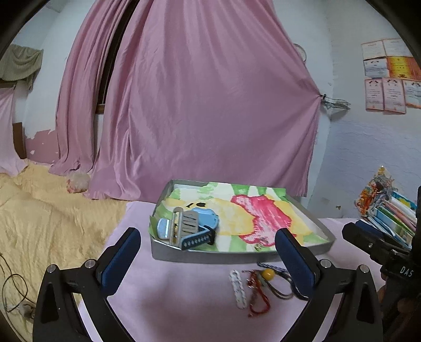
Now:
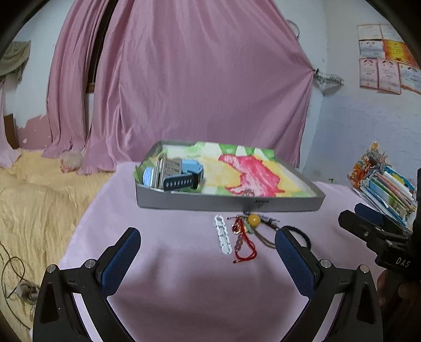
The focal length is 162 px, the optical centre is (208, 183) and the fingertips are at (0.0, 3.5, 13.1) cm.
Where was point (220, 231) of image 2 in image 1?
[235, 286]
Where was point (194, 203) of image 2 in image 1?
[210, 259]
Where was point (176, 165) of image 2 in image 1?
[193, 221]
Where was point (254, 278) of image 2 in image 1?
[266, 325]
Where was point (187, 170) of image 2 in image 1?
[204, 224]
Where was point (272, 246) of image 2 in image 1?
[284, 298]
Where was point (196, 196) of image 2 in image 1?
[213, 254]
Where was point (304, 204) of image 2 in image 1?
[315, 248]
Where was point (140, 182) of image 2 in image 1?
[156, 237]
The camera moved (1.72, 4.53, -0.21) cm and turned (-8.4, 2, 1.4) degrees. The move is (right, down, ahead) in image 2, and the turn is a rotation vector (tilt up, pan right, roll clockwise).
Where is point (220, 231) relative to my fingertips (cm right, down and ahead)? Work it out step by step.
In image 1: (235, 286)
Lens distortion: too large to triangulate
Depth by eye ≈ 20.1 cm
Right of the camera = (x - centre x) × depth / focal length = (220 - 208) × 20.1 / 162 = 1.5 cm
Down from the camera = (y - centre y) × depth / focal length = (231 - 183) × 20.1 / 162 = 6.0 cm
From the fingertips = (right, down, depth) - fingertips = (1.5, 6.0, 20.1) - (0.0, 3.5, 13.1) = (1.5, 2.5, 7.0) cm
Is that point where the fingertips would close? no
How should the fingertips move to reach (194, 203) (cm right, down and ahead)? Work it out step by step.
In image 1: (210, 259)
Lens distortion: too large to triangulate
Depth by eye ≈ 22.1 cm
Right of the camera = (x - centre x) × depth / focal length = (194 - 208) × 22.1 / 162 = -1.9 cm
Down from the camera = (y - centre y) × depth / focal length = (203 - 183) × 22.1 / 162 = 2.7 cm
From the fingertips = (right, down, depth) - fingertips = (-1.9, 2.7, 22.1) - (0.0, 3.5, 13.1) = (-1.9, -0.8, 9.0) cm
Is that point where the fingertips would close? no
